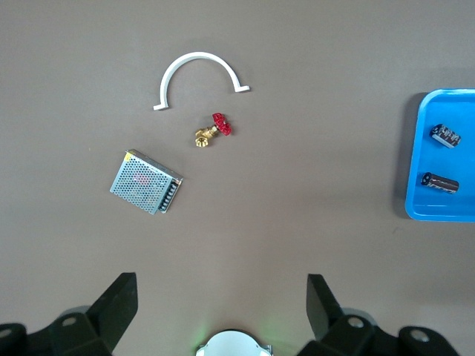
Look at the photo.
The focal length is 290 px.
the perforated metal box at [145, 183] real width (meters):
0.126
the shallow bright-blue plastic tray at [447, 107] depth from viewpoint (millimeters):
569
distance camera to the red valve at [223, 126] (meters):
0.570
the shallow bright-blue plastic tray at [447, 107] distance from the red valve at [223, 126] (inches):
17.7
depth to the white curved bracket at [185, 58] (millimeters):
569
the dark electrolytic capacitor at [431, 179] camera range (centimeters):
57.8
